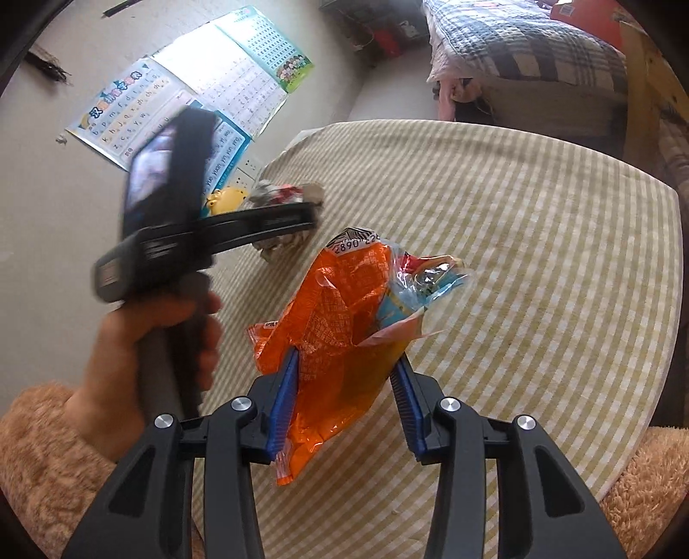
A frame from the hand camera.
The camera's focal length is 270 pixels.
What's the straight distance from pixel [533, 370] over to the orange snack wrapper at pixel [339, 335] (centimeters)? Just the number. 10.7
Distance of pixel [413, 287] from the lens (centimeters)? Just the number. 10.6
Camera distance of the table at pixel [538, 258] (centimeters)? Just the number. 13.1
How far away does the orange snack wrapper at pixel [339, 335] sit from the point where this was shot (centimeters)? Just the number. 10.5
Which is nearer to us in this shot, pixel [490, 283] or pixel [416, 302]? pixel [416, 302]
Say how much deeper pixel [468, 266] sits than pixel [533, 370]. Answer in centimeters. Just the number. 4.7
What's the camera depth reading for pixel [453, 415] (centimeters)? Just the number. 6.9
Give me the range from the camera to pixel [141, 421]. Answer in centimeters. Just the number. 10.4
